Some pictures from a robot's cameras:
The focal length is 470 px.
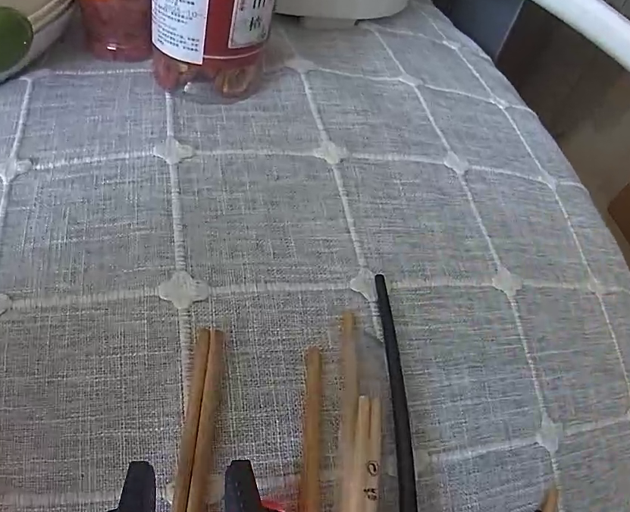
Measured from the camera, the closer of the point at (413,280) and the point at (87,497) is the point at (87,497).
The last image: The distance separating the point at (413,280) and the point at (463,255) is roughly 35 millimetres.
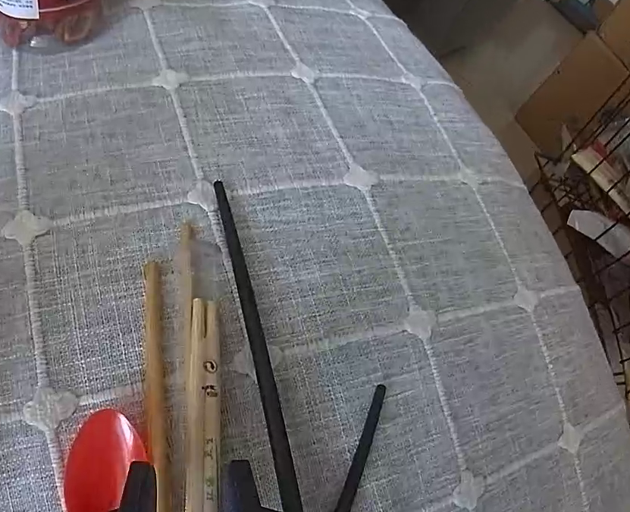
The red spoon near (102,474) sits 115 millimetres from the camera.
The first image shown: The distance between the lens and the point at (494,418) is 167 millimetres.
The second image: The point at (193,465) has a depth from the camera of 124 millimetres.
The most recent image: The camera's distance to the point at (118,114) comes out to 190 millimetres.
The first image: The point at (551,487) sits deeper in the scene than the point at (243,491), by 61 millimetres.
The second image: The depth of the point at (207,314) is 152 millimetres.
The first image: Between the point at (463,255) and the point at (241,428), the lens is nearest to the point at (241,428).
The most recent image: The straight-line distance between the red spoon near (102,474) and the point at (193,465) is 28 millimetres.
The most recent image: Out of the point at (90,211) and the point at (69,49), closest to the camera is the point at (90,211).
